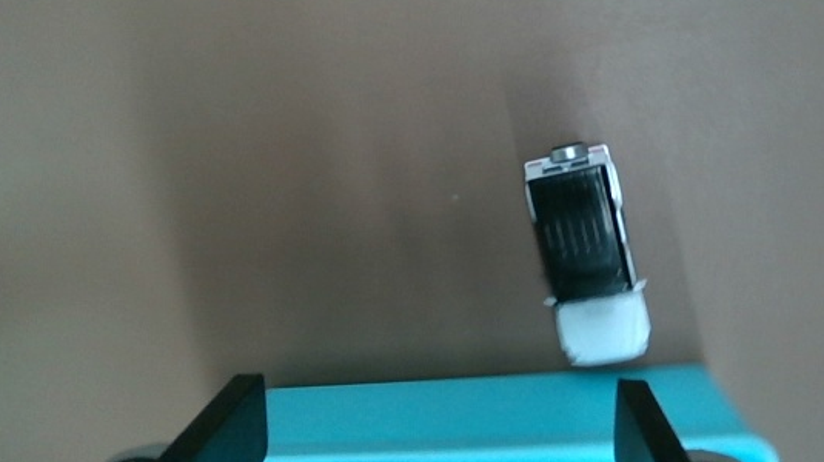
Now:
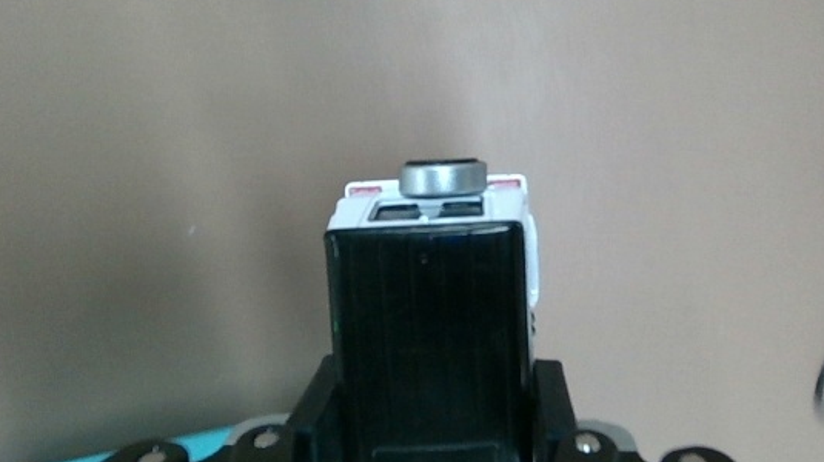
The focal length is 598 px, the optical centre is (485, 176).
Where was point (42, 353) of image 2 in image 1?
[318, 289]
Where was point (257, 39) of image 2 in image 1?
[533, 23]
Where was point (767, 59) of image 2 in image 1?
out of view
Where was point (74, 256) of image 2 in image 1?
[351, 208]
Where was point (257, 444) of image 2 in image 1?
on the gripper
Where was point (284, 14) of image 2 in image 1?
[560, 1]
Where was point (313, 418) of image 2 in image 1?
on the gripper
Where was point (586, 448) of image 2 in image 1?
on the gripper
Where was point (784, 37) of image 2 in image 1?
out of view
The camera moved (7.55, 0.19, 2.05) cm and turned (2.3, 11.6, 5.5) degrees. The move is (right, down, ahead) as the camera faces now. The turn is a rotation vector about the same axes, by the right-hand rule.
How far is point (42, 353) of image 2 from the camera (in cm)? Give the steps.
Same point in image 1: (318, 289)
Lens distortion: small
With the camera's turn undone = (318, 289) rotated by (-2.3, -11.6, -5.5) degrees = (190, 348)
Shift in x = 190 - 42 = 148 px
Pixels from centre = 190 - 485 = -295 px
Depth = (focal length * move right - pixels from centre * move ahead) / shift = (598 * 7.55 - (-295) * 2.05) / 148 = (4514.9 - (-604.75)) / 148 = 5119.65 / 148 = 34.6 cm
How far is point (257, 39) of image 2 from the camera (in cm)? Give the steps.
Same point in image 1: (533, 23)
Lens distortion: small
With the camera's turn undone = (533, 23) rotated by (-2.3, -11.6, -5.5) degrees = (398, 49)
Shift in x = 398 - 257 = 141 px
Pixels from centre = 398 - 485 = -87 px
Depth = (focal length * move right - pixels from centre * move ahead) / shift = (598 * 7.55 - (-87) * 2.05) / 141 = (4514.9 - (-178.35)) / 141 = 4693.25 / 141 = 33.3 cm
